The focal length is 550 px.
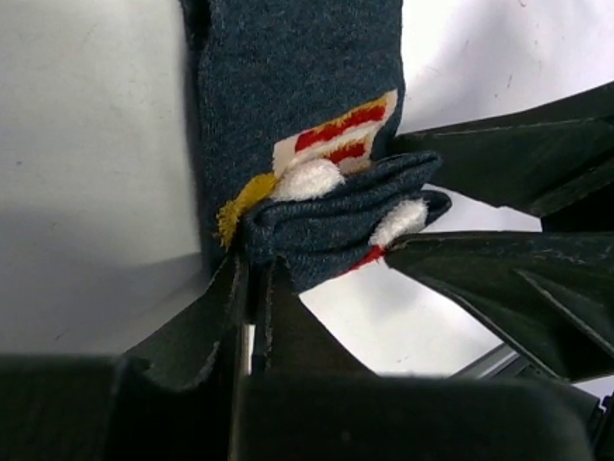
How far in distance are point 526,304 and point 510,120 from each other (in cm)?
5.9

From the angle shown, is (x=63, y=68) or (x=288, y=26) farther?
(x=288, y=26)

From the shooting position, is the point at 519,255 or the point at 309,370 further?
the point at 519,255

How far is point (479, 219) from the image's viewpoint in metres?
0.302

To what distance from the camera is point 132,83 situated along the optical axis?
0.365ft

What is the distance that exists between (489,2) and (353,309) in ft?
0.461

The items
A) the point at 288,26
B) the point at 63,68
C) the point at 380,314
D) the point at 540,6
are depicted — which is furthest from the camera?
the point at 540,6

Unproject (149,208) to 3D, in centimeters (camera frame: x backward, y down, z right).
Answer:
(-12.6, -0.5, -3.6)

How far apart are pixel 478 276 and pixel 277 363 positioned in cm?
10.4

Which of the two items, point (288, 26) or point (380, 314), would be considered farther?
point (380, 314)

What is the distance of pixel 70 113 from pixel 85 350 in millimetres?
55

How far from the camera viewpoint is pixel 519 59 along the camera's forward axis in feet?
0.906

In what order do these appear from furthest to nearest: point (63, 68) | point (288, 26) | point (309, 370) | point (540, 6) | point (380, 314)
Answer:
point (540, 6), point (380, 314), point (288, 26), point (63, 68), point (309, 370)

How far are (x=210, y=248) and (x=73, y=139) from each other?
2.00 inches

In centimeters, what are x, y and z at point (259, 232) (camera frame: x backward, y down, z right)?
(-13.9, 0.0, -1.2)

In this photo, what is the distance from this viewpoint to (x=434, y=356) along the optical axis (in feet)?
1.059

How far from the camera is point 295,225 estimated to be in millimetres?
149

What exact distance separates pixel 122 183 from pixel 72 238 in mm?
16

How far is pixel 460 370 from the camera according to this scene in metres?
0.369

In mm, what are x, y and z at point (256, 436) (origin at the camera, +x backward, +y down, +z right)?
(-32, 12, -3)

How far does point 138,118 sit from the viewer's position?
0.115 metres

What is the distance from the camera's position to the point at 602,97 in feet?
0.564

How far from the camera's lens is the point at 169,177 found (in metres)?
0.127
